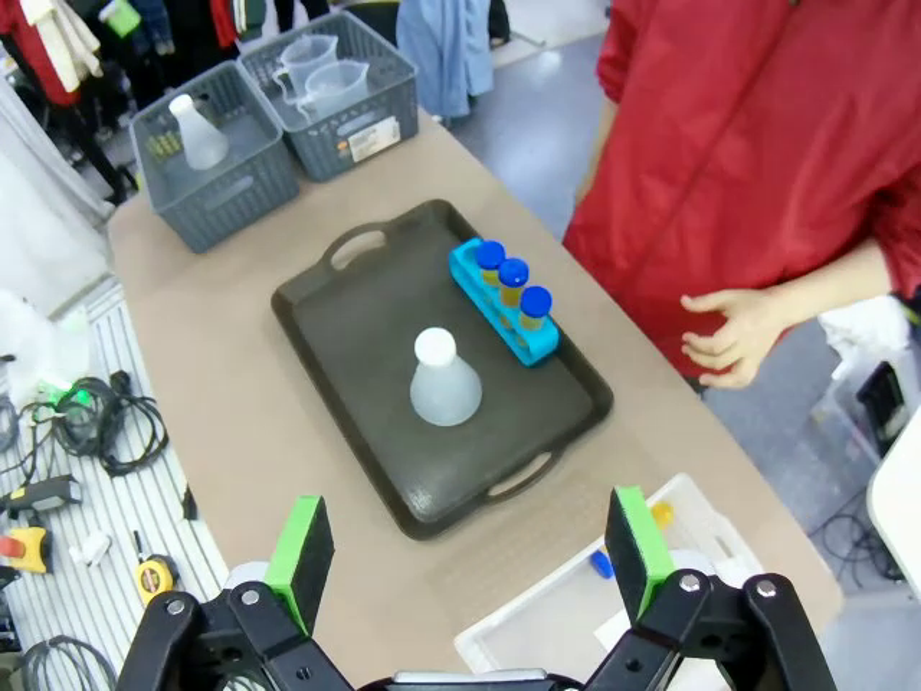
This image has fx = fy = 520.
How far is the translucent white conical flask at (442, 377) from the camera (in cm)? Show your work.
Physical size: about 7.1 cm
Opposite edges: (413, 377), (478, 377)
Size in pixels = 478 - 413 = 65 px
Depth = focal length * physical size / size in pixels = 520 * 7.1 / 65 = 56.8 cm
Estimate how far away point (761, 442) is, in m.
1.47
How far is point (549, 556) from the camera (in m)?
0.54
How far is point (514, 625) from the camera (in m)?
0.52
